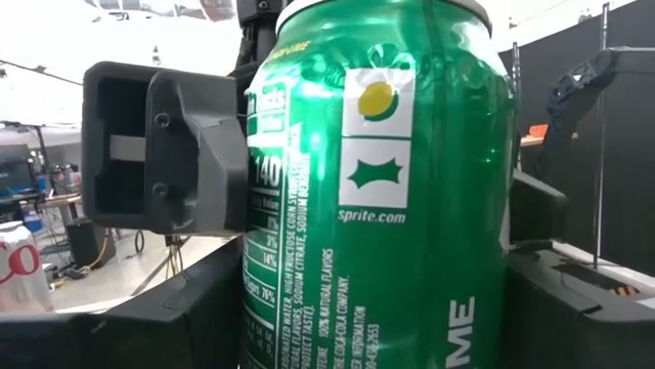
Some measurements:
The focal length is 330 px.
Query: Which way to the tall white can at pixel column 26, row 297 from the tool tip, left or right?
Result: left
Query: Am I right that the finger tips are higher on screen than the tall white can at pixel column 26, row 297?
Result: yes
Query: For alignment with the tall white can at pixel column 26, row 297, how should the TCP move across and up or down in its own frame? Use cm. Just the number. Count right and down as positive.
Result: -33.0, 17.0
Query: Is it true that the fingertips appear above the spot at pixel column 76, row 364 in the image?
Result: yes
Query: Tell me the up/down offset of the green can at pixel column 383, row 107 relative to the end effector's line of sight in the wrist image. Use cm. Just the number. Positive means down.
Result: -4.8
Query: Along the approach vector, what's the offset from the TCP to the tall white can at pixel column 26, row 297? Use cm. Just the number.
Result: 18.6
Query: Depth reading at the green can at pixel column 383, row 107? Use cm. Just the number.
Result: 6.5
